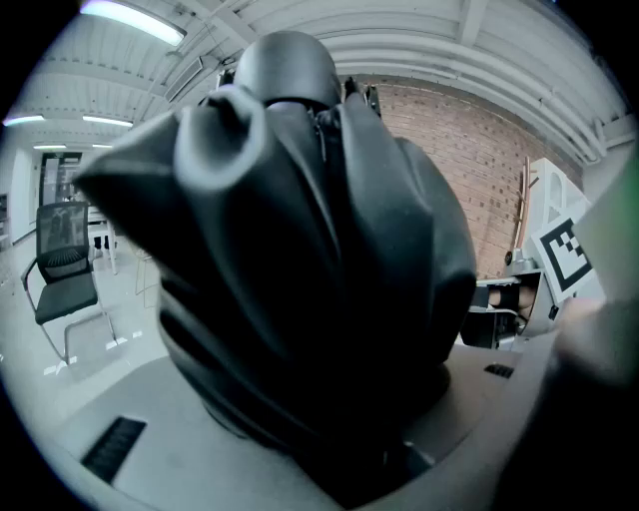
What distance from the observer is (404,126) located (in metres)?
0.867

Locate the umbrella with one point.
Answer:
(309,268)

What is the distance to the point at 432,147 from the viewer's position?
833mm

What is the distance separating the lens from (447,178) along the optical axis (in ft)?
2.768
